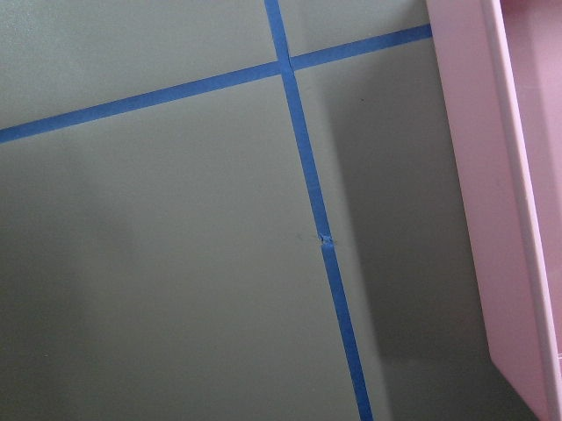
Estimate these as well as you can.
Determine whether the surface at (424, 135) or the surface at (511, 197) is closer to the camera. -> The surface at (511, 197).
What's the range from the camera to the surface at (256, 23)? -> 304 mm.
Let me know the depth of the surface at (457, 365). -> 327 mm.
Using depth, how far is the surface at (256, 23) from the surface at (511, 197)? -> 212 mm.
